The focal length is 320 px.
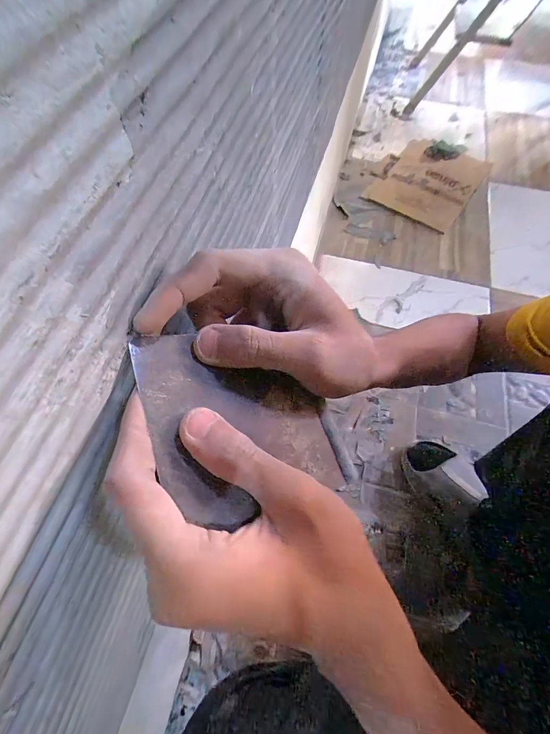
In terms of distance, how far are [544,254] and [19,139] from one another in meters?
1.387

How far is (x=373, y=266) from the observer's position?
95.3 cm

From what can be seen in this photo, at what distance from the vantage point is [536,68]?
5.703ft

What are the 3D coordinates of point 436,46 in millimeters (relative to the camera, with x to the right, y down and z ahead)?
(943, -1873, 1886)

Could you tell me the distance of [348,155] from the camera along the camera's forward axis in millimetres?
1240

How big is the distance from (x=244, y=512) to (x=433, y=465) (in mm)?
618

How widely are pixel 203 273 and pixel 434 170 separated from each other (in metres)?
1.401

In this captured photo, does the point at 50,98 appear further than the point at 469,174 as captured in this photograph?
No

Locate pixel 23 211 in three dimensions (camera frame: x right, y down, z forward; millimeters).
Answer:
(-68, -42, 87)

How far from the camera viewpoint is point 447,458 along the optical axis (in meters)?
0.654

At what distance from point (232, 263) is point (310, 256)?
1.259m

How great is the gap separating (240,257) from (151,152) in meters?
0.054

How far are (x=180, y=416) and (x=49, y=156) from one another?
0.101 metres

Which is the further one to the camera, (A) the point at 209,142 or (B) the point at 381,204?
(B) the point at 381,204

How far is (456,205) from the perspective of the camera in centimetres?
114.6

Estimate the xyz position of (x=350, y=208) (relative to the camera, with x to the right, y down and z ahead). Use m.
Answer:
(0.255, -0.533, 1.087)

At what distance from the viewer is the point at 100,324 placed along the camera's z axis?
0.126 meters

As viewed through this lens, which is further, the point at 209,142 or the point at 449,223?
the point at 449,223

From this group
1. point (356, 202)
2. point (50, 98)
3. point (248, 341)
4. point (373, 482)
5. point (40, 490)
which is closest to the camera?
point (50, 98)

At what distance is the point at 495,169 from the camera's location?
4.274 feet

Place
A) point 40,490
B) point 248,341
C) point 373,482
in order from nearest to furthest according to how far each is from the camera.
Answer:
point 40,490
point 248,341
point 373,482

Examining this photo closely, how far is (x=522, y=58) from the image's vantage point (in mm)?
1671

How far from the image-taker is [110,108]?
0.106m
